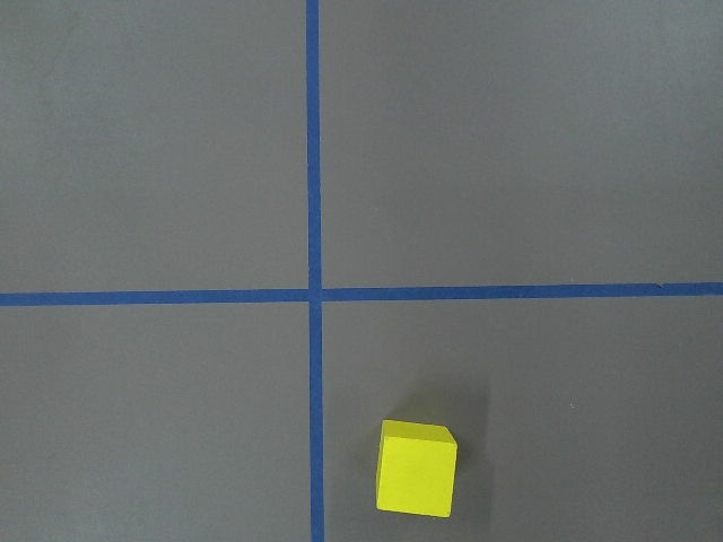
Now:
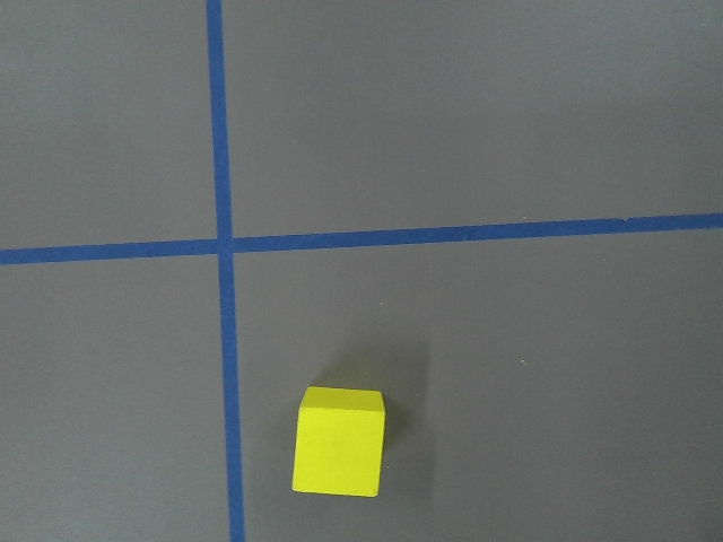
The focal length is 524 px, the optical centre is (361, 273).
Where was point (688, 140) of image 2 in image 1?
out of view
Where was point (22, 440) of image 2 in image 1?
[245, 457]
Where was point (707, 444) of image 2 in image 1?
out of view
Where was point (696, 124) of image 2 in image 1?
out of view
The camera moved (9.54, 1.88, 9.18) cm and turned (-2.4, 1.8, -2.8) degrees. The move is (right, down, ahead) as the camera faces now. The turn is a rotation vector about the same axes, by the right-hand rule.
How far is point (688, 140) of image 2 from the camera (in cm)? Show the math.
In image 1: out of view, so can't triangulate
Estimated depth ≈ 32.1 cm
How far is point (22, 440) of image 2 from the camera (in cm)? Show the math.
In image 1: (245, 457)
Lens distortion: small
With the camera's turn undone = (245, 457) rotated by (2.4, -1.8, 2.8) degrees = (221, 428)
Shift in x = 221 − 22 = 199 px
Pixels from centre = 221 − 361 = -140 px
Depth = (focal length × move right − pixels from centre × move ahead) / shift = (524 × 9.54 − (-140) × 9.18) / 199 = (4998.96 − (-1285.2)) / 199 = 6284.16 / 199 = 31.6 cm
